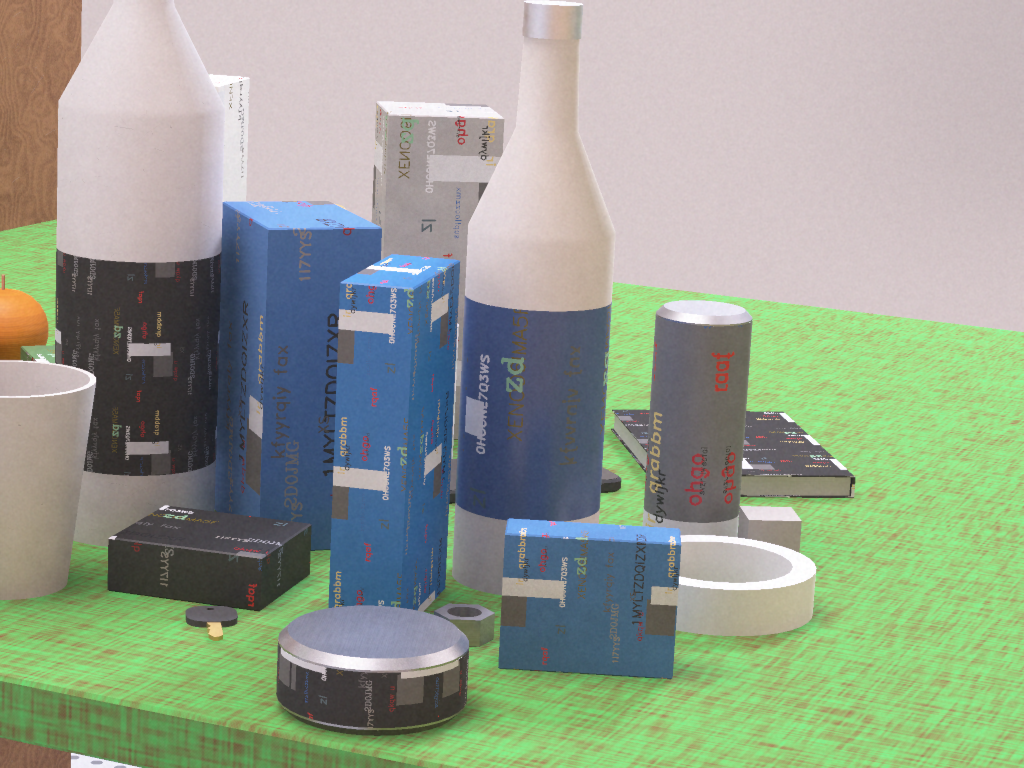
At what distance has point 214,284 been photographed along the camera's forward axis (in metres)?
1.401

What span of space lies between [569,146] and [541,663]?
0.268 meters

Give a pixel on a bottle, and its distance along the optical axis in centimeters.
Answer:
(534, 316), 131.6 centimeters

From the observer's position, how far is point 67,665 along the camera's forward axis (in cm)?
120.6

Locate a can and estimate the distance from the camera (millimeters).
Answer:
(697,417), 1422 millimeters

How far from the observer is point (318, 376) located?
1.391 meters

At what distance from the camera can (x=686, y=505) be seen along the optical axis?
1.432 m

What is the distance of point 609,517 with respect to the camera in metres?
1.510

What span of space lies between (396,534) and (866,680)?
0.769ft

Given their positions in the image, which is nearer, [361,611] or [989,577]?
[361,611]

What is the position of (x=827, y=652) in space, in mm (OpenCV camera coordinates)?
(154, 131, 1282)

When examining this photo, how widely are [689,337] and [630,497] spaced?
17.3 centimetres

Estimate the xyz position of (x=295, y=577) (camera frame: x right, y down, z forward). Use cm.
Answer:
(-11.1, 9.9, 134.5)

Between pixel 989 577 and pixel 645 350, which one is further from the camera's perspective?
pixel 645 350

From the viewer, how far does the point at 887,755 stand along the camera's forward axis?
114.2 centimetres

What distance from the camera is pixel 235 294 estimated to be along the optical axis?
1.426 meters

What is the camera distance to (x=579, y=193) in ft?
4.326

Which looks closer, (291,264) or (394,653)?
(394,653)

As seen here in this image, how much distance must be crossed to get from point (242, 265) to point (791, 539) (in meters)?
0.331
